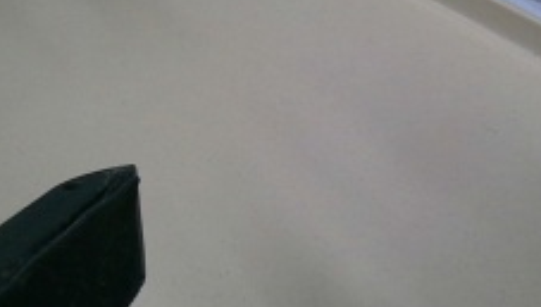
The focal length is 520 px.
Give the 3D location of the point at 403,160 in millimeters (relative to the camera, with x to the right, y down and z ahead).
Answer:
(46, 2, 175)

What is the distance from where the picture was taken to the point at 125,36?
25.3cm

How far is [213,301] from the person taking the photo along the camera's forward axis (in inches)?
6.53

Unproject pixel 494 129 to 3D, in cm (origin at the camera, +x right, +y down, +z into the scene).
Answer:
(7.8, -0.8, 17.2)

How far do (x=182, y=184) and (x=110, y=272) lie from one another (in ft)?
0.377

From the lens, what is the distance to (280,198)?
180 millimetres

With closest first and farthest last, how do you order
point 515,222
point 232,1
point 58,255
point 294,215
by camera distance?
point 58,255 < point 515,222 < point 294,215 < point 232,1

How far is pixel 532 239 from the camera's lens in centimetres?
14.8

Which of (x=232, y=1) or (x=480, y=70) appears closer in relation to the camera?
(x=480, y=70)

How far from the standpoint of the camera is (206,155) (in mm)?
199

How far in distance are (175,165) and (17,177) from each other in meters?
0.065

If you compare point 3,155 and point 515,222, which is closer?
point 515,222

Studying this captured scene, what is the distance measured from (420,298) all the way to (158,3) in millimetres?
189

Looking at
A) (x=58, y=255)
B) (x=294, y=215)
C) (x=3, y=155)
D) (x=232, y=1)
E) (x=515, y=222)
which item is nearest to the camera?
(x=58, y=255)

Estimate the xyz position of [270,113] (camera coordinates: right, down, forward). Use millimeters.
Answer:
(1, -16, 203)

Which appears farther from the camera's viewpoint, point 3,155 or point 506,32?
point 3,155

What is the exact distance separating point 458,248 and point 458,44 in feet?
0.289

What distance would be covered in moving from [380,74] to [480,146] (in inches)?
1.98

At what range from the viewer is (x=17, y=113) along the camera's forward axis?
0.240 m

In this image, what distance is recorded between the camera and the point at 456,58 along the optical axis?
195mm

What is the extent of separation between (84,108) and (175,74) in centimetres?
4.0

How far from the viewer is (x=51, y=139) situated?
0.738 feet

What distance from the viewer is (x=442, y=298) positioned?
0.146 metres
